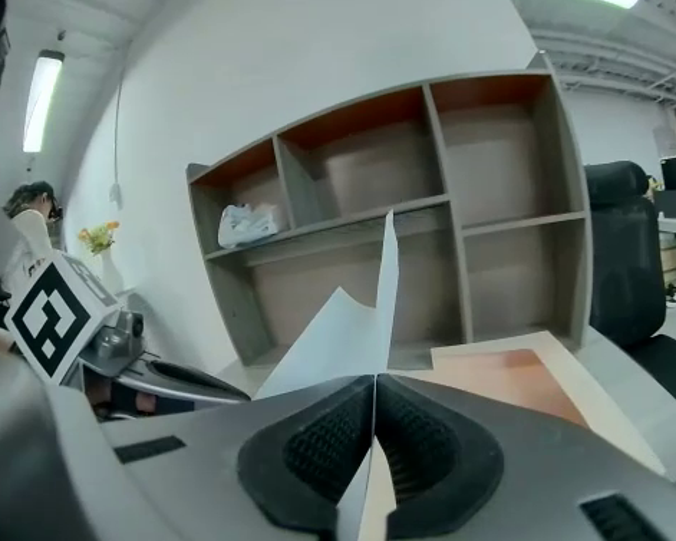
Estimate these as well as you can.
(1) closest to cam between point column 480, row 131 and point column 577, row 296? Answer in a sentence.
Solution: Of point column 480, row 131 and point column 577, row 296, nearest the camera position is point column 577, row 296.
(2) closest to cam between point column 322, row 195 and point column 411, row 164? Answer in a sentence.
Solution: Of point column 322, row 195 and point column 411, row 164, nearest the camera position is point column 411, row 164.
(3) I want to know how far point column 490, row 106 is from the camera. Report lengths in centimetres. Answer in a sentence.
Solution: Point column 490, row 106 has a depth from the camera of 33.4 cm.
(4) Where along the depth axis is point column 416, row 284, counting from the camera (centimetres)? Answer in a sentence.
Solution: The image puts point column 416, row 284 at a depth of 50.2 cm.
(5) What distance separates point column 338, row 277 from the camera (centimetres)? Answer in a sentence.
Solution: The z-distance from the camera to point column 338, row 277 is 57.7 cm.
